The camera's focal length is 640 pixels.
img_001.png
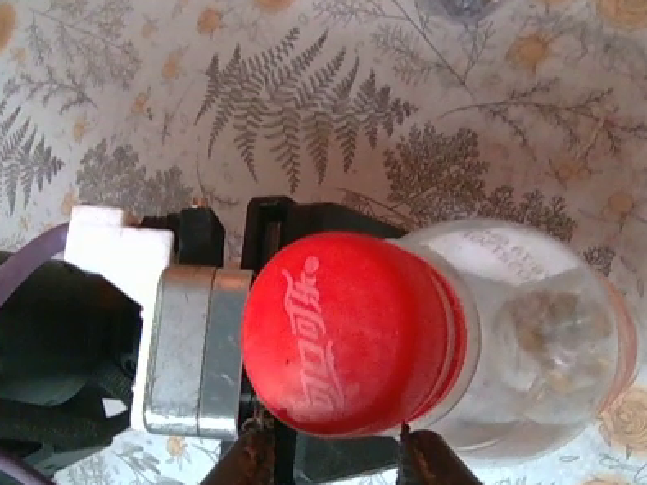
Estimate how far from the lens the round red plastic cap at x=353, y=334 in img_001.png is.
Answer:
About 8.7 centimetres
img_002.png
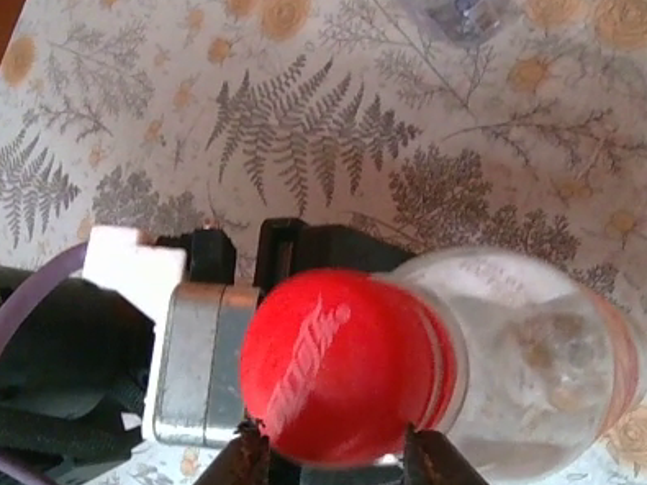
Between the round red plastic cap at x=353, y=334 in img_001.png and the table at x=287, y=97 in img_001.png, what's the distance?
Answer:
About 33.1 centimetres
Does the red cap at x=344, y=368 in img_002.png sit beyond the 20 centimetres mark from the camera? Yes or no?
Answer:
No
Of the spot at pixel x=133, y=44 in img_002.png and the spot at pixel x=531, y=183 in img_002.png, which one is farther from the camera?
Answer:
The spot at pixel x=133, y=44 in img_002.png
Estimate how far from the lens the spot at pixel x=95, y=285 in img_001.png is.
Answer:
About 23.3 centimetres
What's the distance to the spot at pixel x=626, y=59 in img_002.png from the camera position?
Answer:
About 31.4 centimetres
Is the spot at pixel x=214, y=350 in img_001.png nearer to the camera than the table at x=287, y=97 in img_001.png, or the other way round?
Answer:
The spot at pixel x=214, y=350 in img_001.png
